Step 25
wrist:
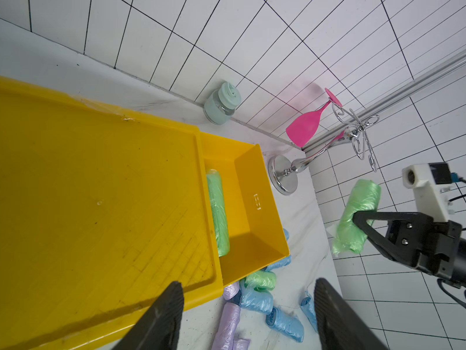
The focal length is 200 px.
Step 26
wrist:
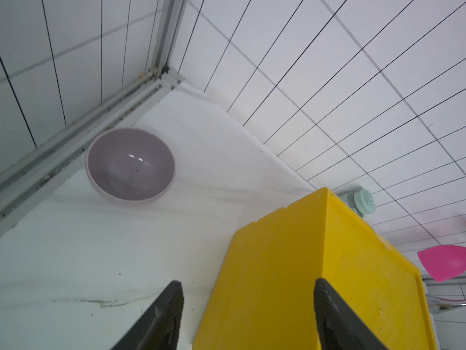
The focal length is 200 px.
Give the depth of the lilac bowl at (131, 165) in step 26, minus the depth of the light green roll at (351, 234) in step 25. 43 mm
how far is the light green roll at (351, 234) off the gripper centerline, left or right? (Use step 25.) Right 157 mm
